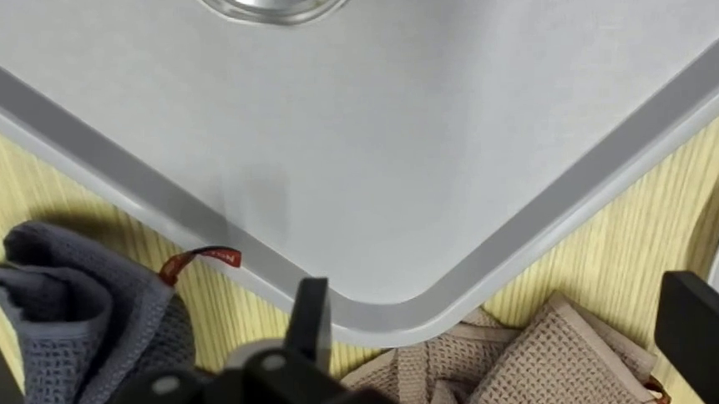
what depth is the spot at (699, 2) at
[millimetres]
251 millimetres.
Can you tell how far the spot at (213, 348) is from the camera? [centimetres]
36.9 centimetres.
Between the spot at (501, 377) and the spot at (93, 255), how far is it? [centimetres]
21.9 centimetres.
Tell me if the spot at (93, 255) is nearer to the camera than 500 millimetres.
Yep.
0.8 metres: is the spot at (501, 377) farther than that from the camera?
Nope.
